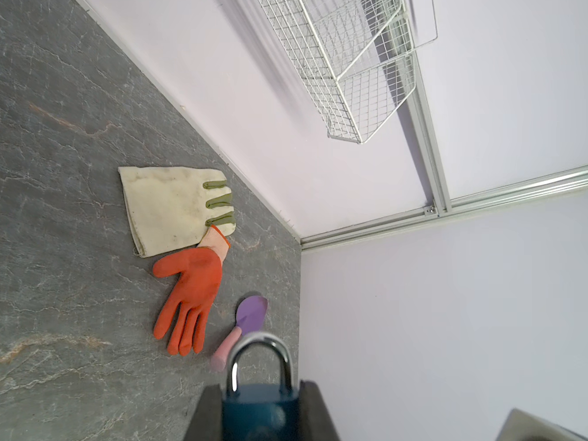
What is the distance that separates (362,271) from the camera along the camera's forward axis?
0.843 meters

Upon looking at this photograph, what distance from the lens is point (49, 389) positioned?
0.272 meters

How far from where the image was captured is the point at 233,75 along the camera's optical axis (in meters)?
0.553

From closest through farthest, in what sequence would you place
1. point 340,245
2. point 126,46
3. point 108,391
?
point 108,391 → point 126,46 → point 340,245

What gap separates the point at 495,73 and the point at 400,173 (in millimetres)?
250

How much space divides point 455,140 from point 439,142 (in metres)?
0.029

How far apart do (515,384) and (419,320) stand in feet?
0.607

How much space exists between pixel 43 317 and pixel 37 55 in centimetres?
30.3

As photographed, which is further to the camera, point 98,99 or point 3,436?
point 98,99

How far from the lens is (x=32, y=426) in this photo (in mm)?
253

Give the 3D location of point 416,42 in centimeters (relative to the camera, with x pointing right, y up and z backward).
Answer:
(18.1, 25.2, -49.6)

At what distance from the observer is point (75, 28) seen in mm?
400

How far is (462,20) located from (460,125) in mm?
196

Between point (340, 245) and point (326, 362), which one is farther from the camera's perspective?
point (340, 245)

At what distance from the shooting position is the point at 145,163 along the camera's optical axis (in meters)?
0.455

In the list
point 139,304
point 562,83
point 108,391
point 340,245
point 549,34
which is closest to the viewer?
point 108,391

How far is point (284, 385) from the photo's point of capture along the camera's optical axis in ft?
0.298

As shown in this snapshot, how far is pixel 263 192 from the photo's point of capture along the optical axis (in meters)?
0.787

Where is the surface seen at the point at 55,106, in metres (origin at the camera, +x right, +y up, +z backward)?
(-0.305, 0.136, -0.347)

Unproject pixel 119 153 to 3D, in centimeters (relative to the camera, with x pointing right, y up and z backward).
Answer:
(-26.2, 9.4, -41.7)

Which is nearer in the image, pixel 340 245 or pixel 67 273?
pixel 67 273

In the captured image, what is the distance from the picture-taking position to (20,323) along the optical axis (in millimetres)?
263

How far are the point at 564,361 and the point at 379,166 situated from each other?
47.8cm
